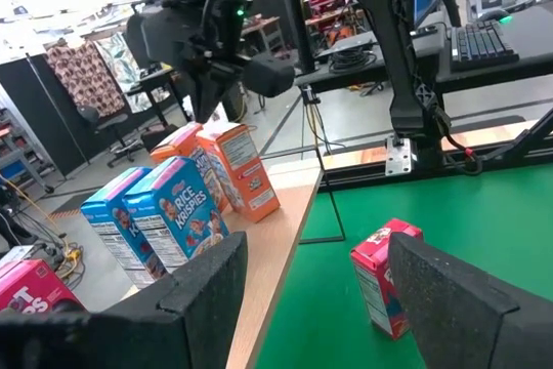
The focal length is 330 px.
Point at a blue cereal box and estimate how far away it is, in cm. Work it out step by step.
Location: (173, 209)
Opposite edges: (142, 232), (208, 190)
Size in pixels = sqrt((208 - 142)**2 + (232 - 190)**2) = 78 px
Real size ~ 8.0 cm
Depth = focal length * real size / size in pixels = 330 * 8.0 / 78 = 33.8 cm
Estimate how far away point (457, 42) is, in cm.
105.7
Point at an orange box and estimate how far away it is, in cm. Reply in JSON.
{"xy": [225, 138], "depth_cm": 39.1}
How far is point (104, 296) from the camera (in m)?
2.110
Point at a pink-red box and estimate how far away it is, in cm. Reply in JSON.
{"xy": [23, 288], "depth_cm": 24.5}
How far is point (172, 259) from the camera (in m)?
0.336
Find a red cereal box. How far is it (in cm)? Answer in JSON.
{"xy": [369, 255], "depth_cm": 34.7}
